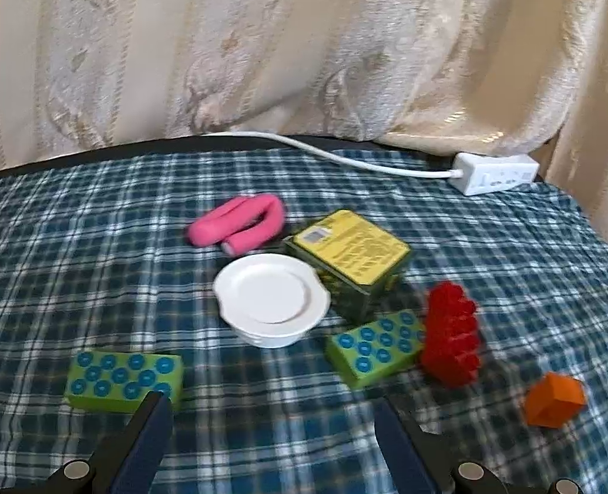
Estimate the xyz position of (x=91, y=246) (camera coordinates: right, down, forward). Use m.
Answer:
(-0.165, -0.005, 0.248)

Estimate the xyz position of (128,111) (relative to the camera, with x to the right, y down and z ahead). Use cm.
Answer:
(-20.0, -16.7, 36.9)

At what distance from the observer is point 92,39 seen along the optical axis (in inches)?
11.57

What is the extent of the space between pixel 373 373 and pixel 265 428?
0.06 meters

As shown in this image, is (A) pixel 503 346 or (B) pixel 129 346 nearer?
(B) pixel 129 346

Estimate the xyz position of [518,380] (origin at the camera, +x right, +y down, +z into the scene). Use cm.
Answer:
(14.7, 8.2, 20.0)

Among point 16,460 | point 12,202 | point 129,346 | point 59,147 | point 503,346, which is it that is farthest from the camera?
point 59,147

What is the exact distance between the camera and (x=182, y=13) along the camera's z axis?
308 millimetres

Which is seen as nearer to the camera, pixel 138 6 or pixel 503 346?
pixel 503 346

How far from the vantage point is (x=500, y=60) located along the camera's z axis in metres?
0.38

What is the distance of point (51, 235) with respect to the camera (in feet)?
0.83

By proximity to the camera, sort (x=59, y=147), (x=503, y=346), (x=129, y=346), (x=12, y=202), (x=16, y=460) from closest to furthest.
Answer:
(x=16, y=460) → (x=129, y=346) → (x=503, y=346) → (x=12, y=202) → (x=59, y=147)

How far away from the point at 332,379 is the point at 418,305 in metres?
0.09

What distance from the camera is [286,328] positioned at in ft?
0.61

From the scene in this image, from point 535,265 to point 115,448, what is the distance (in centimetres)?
36.9

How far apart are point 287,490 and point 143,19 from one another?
42.5 cm

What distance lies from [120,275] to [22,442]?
131 millimetres

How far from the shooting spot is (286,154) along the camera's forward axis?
406mm

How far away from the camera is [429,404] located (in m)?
0.18

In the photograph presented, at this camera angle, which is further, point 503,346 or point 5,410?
point 503,346

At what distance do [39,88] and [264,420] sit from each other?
1.359ft

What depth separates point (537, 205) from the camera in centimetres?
42.9

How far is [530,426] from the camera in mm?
174
